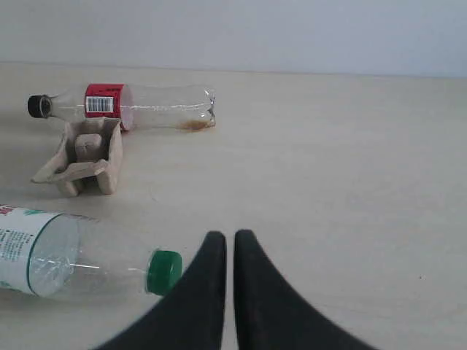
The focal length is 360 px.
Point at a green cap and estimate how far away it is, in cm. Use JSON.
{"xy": [164, 272], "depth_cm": 26.5}
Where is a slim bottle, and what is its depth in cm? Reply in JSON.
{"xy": [146, 107], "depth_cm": 49.2}
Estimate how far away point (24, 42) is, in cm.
66.4
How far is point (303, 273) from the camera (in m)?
0.312
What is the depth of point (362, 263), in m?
0.321
